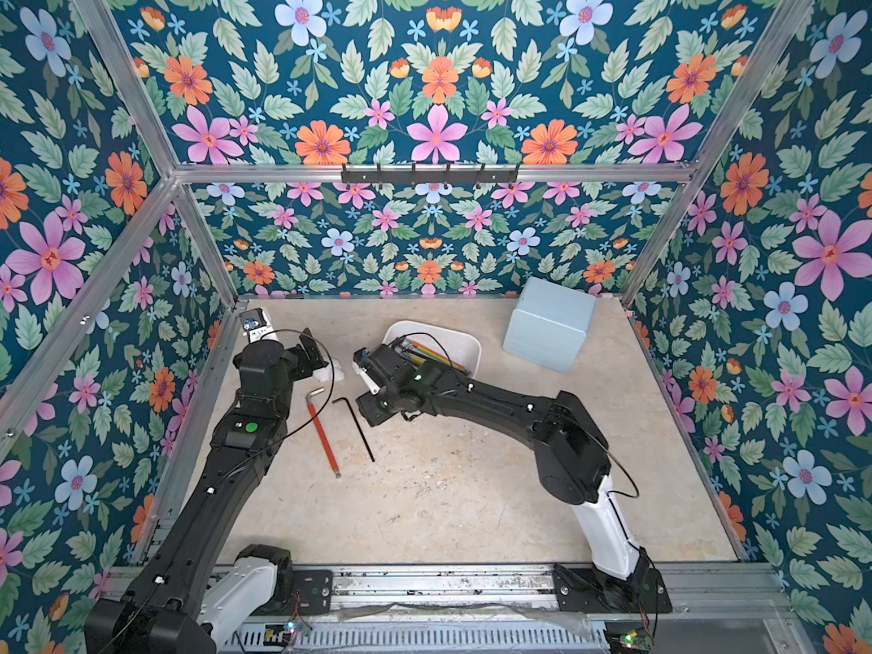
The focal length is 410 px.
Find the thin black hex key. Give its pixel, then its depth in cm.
(357, 423), 96.8 cm
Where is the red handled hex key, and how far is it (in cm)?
(310, 407), 99.4 cm
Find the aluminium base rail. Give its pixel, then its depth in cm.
(566, 597), 74.2 cm
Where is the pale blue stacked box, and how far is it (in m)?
(551, 325), 0.949 m
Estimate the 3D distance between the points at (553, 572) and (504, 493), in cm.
16.3
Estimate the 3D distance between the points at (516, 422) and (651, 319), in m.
0.818
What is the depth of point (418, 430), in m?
0.963
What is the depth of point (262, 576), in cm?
61.0
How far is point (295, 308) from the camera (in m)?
1.215
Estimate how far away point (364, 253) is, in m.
1.155
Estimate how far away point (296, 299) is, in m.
1.246
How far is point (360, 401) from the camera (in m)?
0.808
